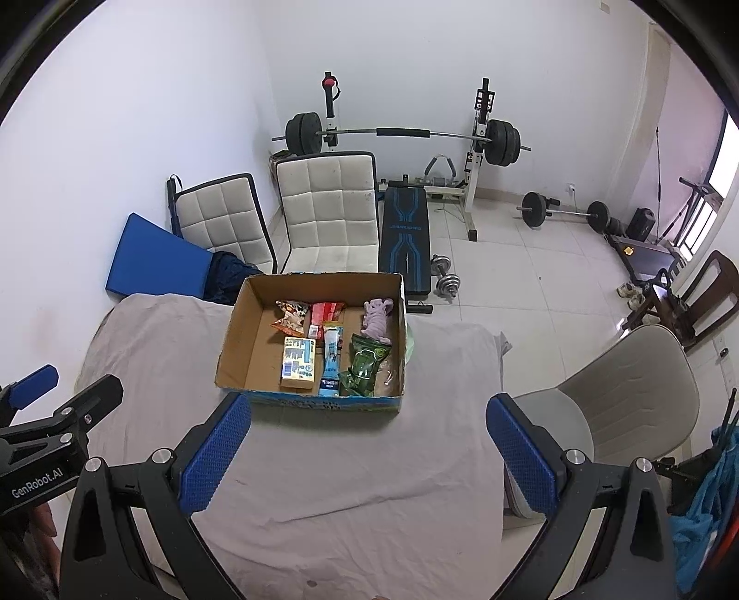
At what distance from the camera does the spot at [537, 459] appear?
2.6 inches
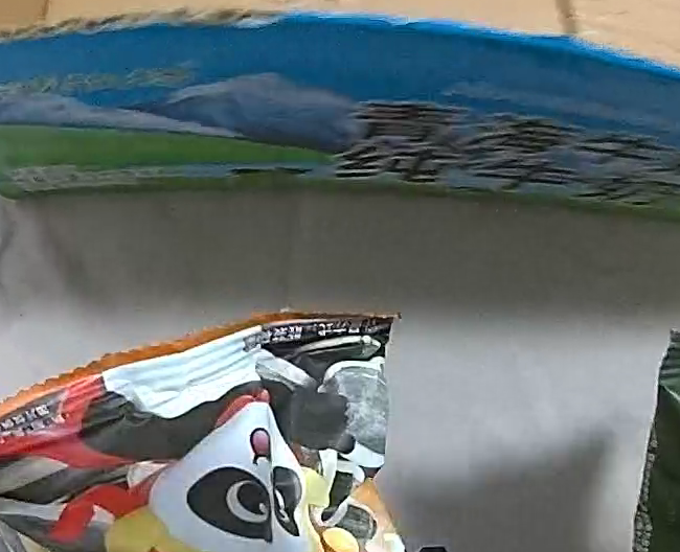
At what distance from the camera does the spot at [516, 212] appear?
8.4 inches
